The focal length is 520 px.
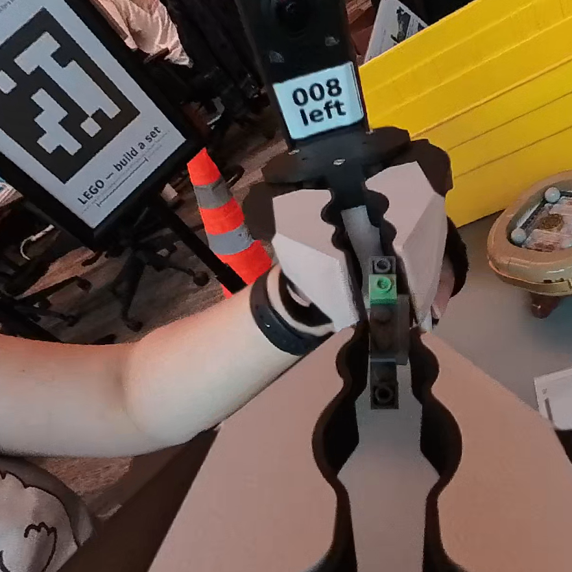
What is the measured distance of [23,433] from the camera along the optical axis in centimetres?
45.6

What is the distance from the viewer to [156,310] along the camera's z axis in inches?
106.16

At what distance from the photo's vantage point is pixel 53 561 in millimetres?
427

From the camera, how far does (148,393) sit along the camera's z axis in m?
0.452

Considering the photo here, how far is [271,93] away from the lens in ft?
0.893

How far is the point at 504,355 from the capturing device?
0.332 m

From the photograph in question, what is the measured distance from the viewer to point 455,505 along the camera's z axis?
0.071 m

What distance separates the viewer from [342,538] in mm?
70
